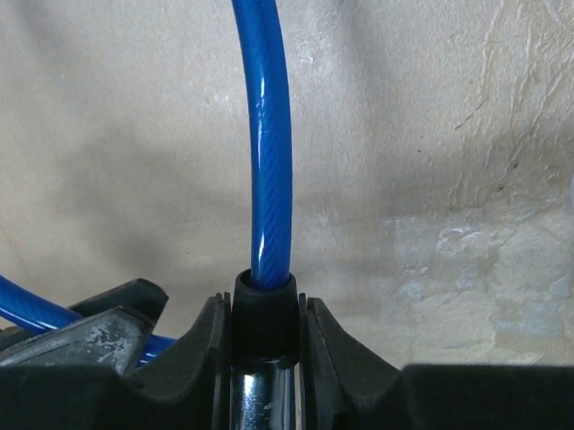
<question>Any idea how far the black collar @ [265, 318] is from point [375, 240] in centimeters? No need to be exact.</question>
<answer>About 7cm, straight-line.</answer>
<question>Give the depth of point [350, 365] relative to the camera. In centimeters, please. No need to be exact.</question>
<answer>Depth: 8cm.</answer>
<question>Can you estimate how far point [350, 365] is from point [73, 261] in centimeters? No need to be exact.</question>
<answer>About 25cm, straight-line.</answer>
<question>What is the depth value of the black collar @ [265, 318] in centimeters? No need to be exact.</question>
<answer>The black collar @ [265, 318] sits about 12cm away.</answer>
